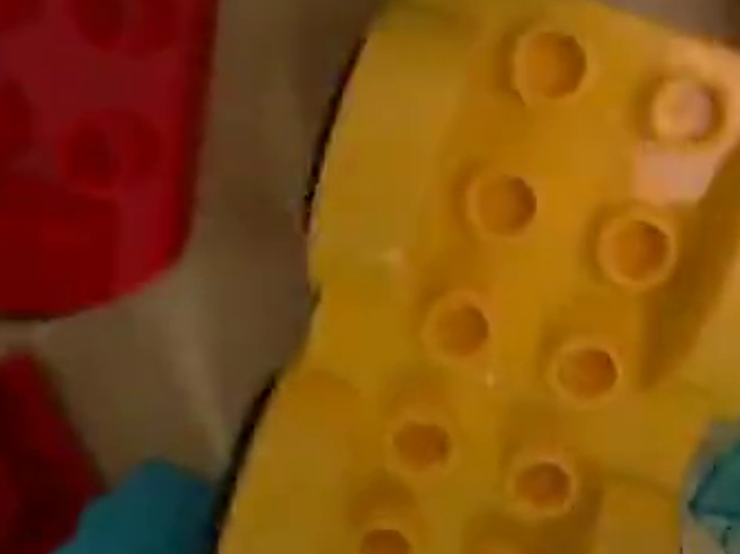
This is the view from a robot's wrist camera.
[request] From this vantage point, how far off is pixel 473,486? Answer in a sentence.
[reply] Pixel 473,486 sits 10.8 centimetres from the camera.
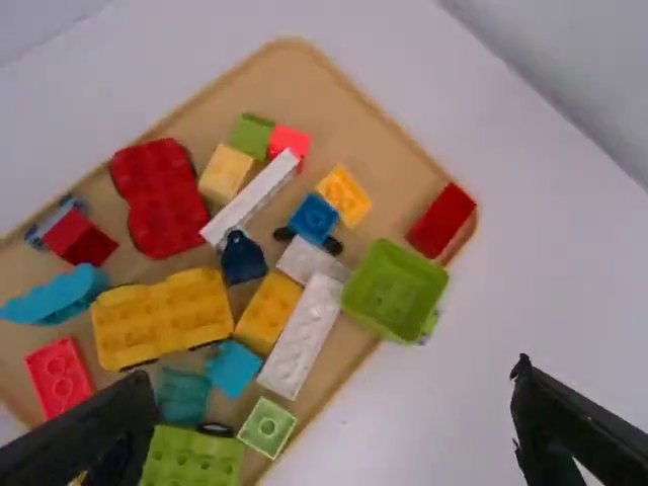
[request] From this vantage point, how far off is the yellow wheeled block at 166,319? Answer in a sentence.
[reply] The yellow wheeled block at 166,319 sits 28.9 centimetres from the camera.
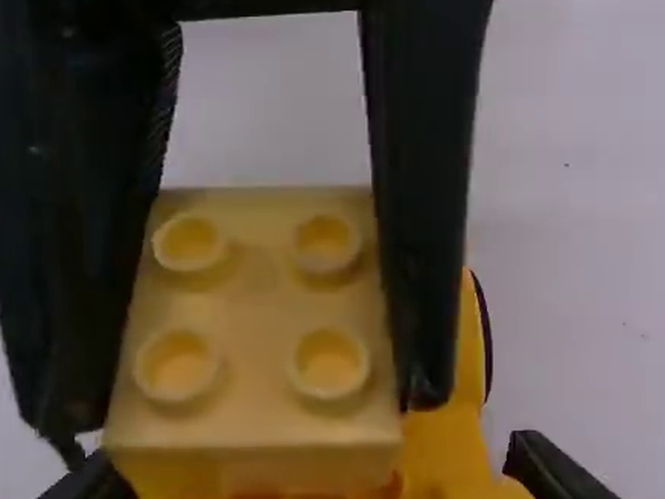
[request] From this vantage point, how far off is the pale yellow block at 260,295? Answer in a sentence.
[reply] The pale yellow block at 260,295 sits 7.2 centimetres from the camera.
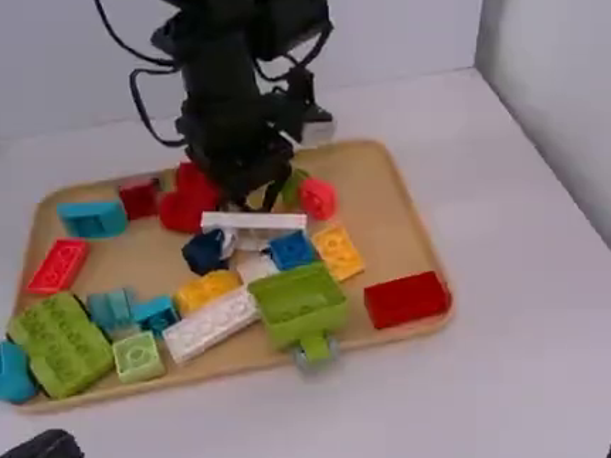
[request] From this vantage point, how far off is the tray at 384,213? Answer in a sentence.
[reply] The tray at 384,213 sits 56.3 centimetres from the camera.
